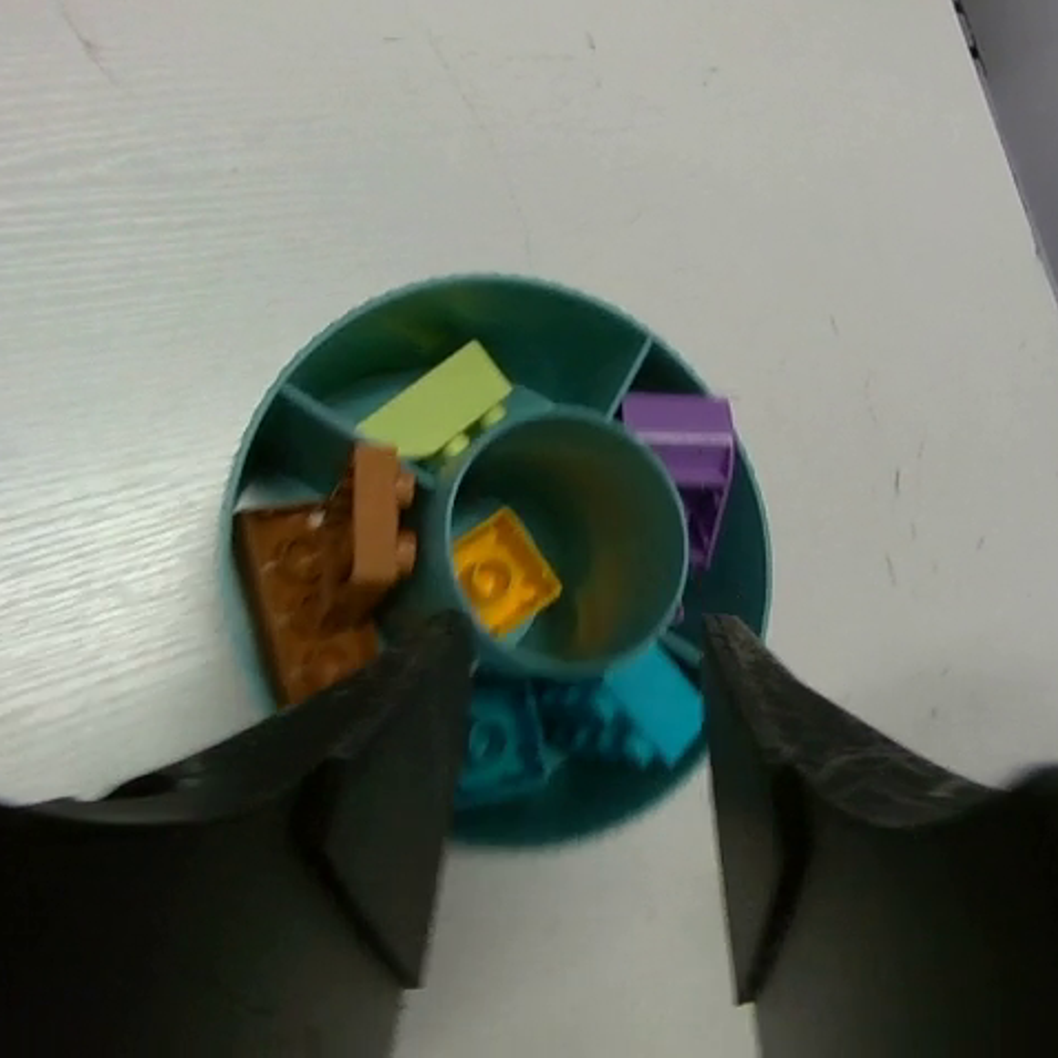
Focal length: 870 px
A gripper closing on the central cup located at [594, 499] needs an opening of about 65 millimeters.
